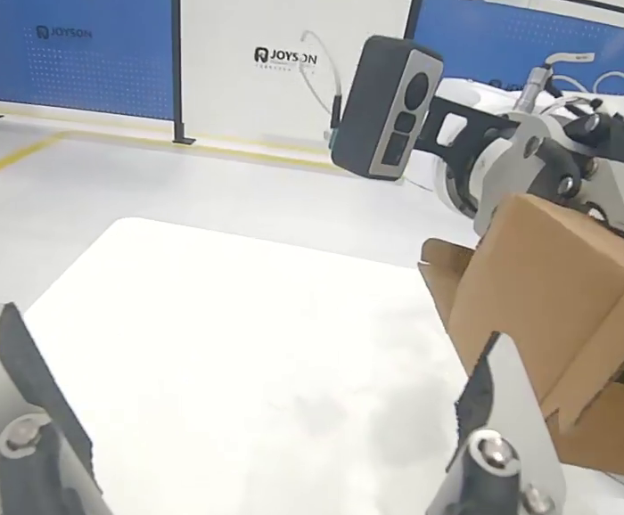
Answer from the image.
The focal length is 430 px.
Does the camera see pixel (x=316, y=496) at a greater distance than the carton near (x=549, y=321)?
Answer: Yes
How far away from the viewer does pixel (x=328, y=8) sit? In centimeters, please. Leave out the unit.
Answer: 275.9
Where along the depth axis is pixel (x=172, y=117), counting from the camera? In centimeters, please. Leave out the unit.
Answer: 311.0
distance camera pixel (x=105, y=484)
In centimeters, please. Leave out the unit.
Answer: 29.9
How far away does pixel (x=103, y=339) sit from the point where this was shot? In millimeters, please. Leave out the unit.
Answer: 438
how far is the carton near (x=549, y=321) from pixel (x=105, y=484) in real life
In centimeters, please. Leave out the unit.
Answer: 32.3
